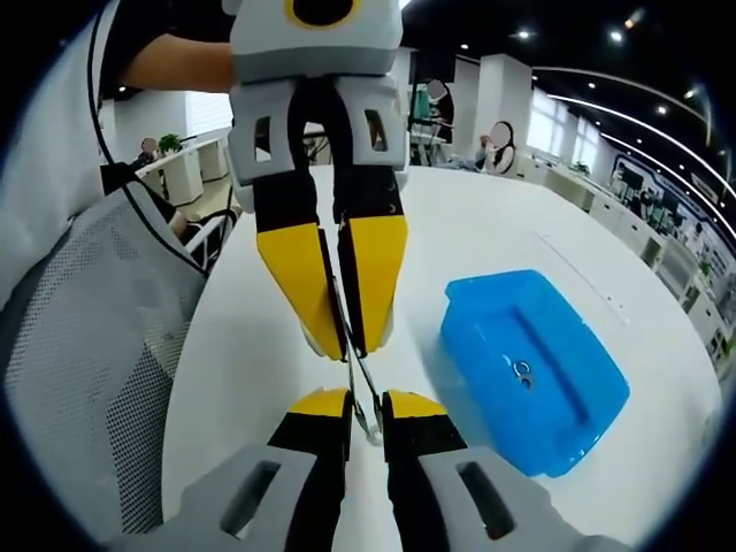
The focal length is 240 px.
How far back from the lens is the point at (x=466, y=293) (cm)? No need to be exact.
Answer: Around 19 cm.
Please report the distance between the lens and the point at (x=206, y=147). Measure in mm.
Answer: Around 2781 mm.
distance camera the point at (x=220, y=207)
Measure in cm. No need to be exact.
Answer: Around 230 cm.
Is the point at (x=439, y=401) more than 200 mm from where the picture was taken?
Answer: Nope.
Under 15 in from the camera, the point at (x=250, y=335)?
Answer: Yep.
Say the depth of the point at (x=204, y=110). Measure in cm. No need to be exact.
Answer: Around 282 cm.
